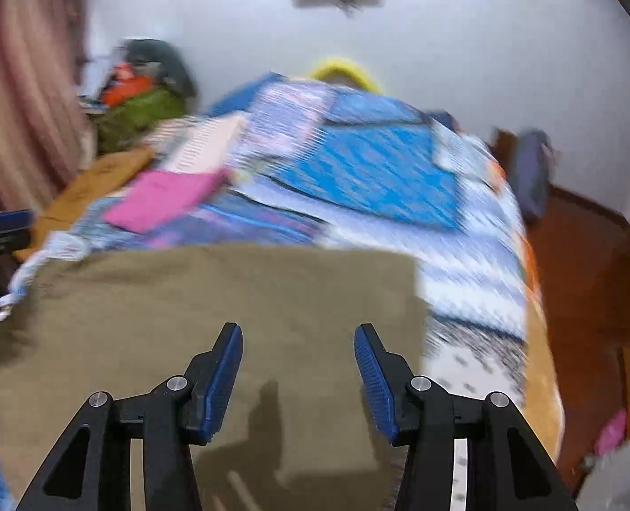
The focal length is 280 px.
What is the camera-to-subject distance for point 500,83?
0.920 metres

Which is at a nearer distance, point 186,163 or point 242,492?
point 242,492

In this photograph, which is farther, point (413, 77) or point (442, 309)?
point (413, 77)

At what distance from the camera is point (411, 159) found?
0.394 meters

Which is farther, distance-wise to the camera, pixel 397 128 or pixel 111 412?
pixel 397 128

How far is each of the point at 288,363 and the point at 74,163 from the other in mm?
1853

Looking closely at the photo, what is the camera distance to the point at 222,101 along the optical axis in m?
0.681

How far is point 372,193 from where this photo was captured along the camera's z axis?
0.351m

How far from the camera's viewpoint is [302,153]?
0.483 m

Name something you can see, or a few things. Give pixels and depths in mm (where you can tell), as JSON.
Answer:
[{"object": "pants", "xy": [198, 316], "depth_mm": 187}, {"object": "dark bag", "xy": [533, 173]}, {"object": "wooden floor", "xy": [582, 254]}]

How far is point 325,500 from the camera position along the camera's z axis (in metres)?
0.116

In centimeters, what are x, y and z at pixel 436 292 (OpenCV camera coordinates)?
(11.4, 3.4, 24.0)

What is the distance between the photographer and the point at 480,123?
1123mm

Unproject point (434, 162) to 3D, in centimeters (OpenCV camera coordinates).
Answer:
(18.4, -14.3, 37.9)

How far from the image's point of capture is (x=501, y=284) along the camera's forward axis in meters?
0.235

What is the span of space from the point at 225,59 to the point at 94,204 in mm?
1272

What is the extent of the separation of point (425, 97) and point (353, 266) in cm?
132.7

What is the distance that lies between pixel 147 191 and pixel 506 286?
2.078ft
